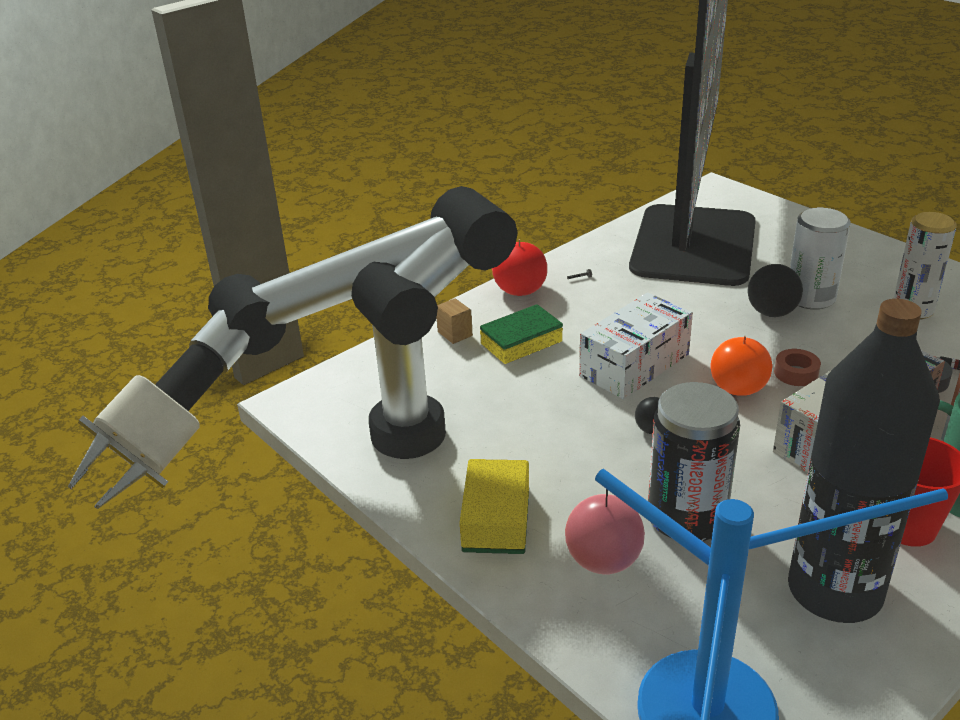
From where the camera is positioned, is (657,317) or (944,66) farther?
(944,66)

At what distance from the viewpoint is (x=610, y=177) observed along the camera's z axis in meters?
3.587

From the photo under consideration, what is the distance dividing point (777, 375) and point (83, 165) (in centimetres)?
301.5

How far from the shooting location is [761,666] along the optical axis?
2.899 ft

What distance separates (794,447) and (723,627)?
37.2 centimetres

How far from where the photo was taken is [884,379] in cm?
78.3

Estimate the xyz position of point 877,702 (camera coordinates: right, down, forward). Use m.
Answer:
(0.335, 0.289, 0.849)

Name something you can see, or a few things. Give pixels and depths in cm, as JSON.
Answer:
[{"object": "can", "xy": [925, 260], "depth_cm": 126.5}, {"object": "monitor", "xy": [711, 227], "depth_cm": 152.8}]

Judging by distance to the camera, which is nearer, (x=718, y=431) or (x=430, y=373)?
(x=718, y=431)

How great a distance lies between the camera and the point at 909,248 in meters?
1.276

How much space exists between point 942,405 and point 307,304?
667mm

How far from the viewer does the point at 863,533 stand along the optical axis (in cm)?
85.4

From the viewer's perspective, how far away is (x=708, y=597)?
758mm

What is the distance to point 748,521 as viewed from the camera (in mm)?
705

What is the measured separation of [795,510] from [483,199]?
45.7cm

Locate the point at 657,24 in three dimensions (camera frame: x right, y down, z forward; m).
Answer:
(0.883, -1.670, 5.008)

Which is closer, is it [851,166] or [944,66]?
[851,166]

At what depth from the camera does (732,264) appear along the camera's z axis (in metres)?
1.435
